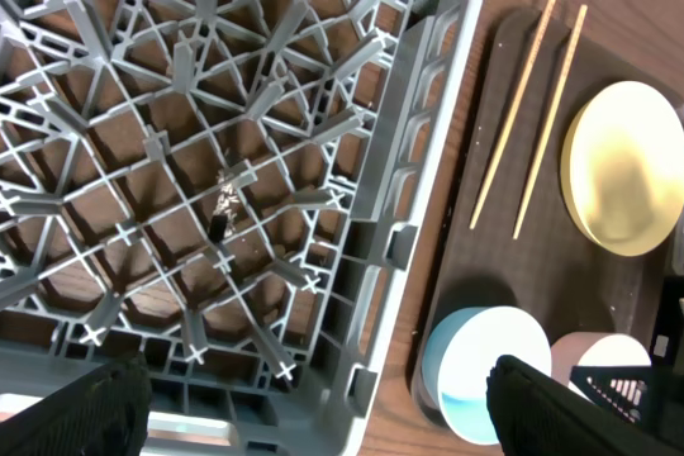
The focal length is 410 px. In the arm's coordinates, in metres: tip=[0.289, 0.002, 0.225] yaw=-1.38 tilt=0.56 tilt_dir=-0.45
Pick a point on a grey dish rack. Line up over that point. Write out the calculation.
Grey dish rack: at (283, 400)
Spot straight below the gripper: (212, 269)
Offset right in the image ≈ 0.051 m
Offset up in the image ≈ -0.100 m
Image right, in the arm's axes = (cos(yaw), sin(yaw)) = (cos(-1.38), sin(-1.38)) = (0.190, -0.982)
Image up, in the arm's axes = (-sin(yaw), cos(yaw)) = (0.982, 0.190)
Move = offset right * image right + offset up * image up = 0.051 * (0.190, -0.982) + (-0.100) * (0.982, 0.190) = (-0.089, -0.069) m
Goal = tip + move = (0.289, 0.002) + (-0.089, -0.069) = (0.200, -0.067) m
Length of the move = sqrt((-0.089)^2 + (-0.069)^2) = 0.113 m
Lined up before moving (within 0.02 m)? 0.113 >= 0.02, so no
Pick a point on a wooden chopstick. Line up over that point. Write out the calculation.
Wooden chopstick: at (527, 195)
Spot straight below the gripper: (212, 269)
Offset right in the image ≈ 0.305 m
Offset up in the image ≈ 0.064 m
Image right, in the arm's axes = (cos(yaw), sin(yaw)) = (cos(-1.38), sin(-1.38)) = (0.190, -0.982)
Image up, in the arm's axes = (-sin(yaw), cos(yaw)) = (0.982, 0.190)
Move = offset right * image right + offset up * image up = 0.305 * (0.190, -0.982) + 0.064 * (0.982, 0.190) = (0.121, -0.287) m
Goal = tip + move = (0.289, 0.002) + (0.121, -0.287) = (0.410, -0.285) m
Length of the move = sqrt(0.121^2 + (-0.287)^2) = 0.311 m
Lined up before moving (within 0.02 m)? 0.311 >= 0.02, so no
